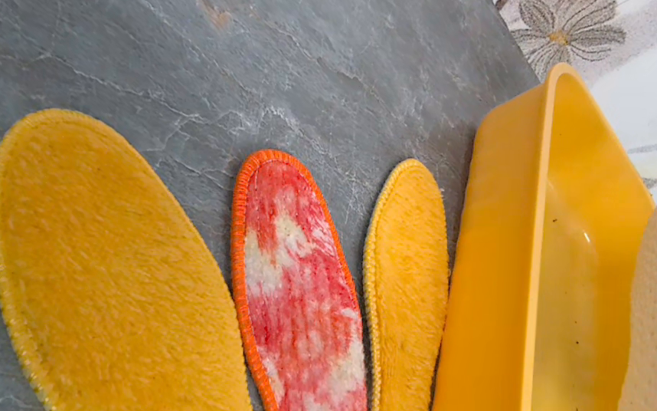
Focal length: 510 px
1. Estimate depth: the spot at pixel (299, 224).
approx. 25.3cm
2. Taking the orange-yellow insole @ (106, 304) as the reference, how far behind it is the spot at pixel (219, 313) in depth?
approx. 3.0cm
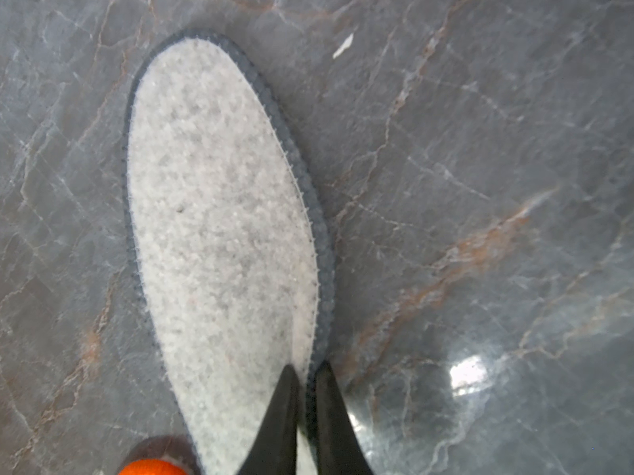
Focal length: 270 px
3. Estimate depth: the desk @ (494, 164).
approx. 8.4cm
